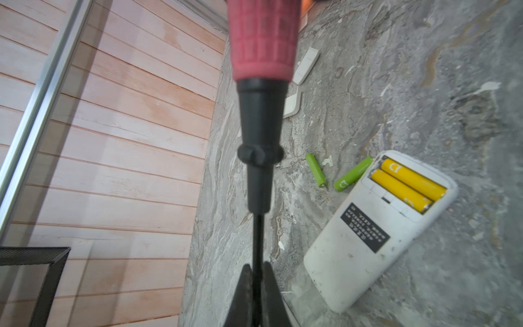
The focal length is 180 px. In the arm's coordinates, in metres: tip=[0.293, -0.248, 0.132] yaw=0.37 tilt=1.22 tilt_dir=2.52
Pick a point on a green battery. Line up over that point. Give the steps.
Green battery: at (311, 160)
Spot straight below the gripper: (360, 268)
Gap right in the picture ≈ -0.035 m
Gap up in the picture ≈ 0.107 m
Picture right, in the arm's axes = (cos(yaw), sin(yaw)) = (cos(0.37), sin(0.37)) = (0.932, 0.362)
Picture up, in the arm's axes = (-sin(yaw), cos(yaw)) = (-0.362, 0.932)
Move = gap right × picture right + gap up × picture up = -0.035 × (0.932, 0.362) + 0.107 × (-0.362, 0.932) = (-0.071, 0.087) m
New position = tip + move = (0.293, -0.248) + (-0.071, 0.087) = (0.222, -0.161) m
Length of the move = √((-0.071)² + 0.087²) = 0.112 m
Lined up to begin with (within 0.02 m)? 0.112 ≥ 0.02, so no
